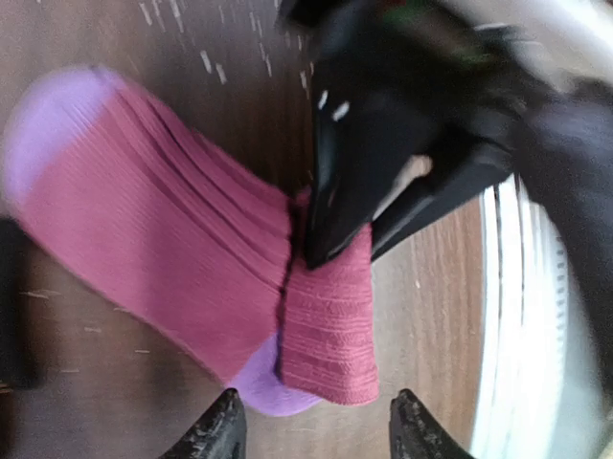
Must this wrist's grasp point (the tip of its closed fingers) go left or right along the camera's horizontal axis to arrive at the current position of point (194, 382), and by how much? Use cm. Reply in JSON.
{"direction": "left", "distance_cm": 5.3}

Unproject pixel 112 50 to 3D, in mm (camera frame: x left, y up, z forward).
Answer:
(95, 88, 113)

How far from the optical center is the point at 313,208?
119mm

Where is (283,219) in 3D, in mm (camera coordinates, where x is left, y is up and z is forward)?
(13, 8, 130)

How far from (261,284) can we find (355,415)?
0.088 m

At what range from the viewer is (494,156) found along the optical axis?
0.084 m

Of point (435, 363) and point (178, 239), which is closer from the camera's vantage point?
point (178, 239)

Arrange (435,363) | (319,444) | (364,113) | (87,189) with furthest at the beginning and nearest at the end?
(435,363), (319,444), (87,189), (364,113)

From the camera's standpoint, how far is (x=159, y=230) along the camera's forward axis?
0.390 ft

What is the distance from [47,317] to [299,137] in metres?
0.140

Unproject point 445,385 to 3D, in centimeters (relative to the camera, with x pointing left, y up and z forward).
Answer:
(-8.0, -9.0, 17.3)

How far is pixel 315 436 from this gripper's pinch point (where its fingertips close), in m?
0.067

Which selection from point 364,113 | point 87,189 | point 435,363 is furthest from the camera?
point 435,363

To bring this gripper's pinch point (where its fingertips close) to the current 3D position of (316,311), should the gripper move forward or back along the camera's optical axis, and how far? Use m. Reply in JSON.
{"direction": "forward", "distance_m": 0.026}

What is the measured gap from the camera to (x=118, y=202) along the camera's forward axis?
11.2 centimetres

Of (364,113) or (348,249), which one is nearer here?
(364,113)

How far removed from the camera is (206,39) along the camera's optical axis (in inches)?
5.10

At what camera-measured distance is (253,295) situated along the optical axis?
0.128m

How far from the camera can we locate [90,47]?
108 mm

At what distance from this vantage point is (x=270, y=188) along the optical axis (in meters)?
0.133

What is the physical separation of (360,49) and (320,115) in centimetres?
5.2

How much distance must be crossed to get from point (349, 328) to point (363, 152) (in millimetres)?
63

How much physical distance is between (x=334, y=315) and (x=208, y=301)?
51 millimetres

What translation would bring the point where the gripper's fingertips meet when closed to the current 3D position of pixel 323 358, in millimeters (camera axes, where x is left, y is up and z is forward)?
(-2, 8, 22)

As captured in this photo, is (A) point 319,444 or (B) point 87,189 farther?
(A) point 319,444

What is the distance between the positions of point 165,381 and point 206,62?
14.4 cm

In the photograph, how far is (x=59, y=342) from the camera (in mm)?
102
